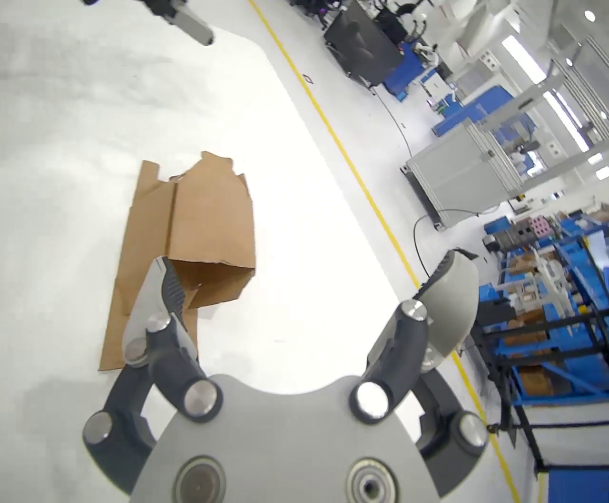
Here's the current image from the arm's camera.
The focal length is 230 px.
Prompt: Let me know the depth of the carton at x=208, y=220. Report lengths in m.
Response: 0.2 metres

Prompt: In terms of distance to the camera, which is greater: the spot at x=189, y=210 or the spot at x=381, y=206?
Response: The spot at x=381, y=206

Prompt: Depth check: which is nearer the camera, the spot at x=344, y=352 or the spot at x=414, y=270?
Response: The spot at x=344, y=352

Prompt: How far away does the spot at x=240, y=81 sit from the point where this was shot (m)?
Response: 0.5 metres

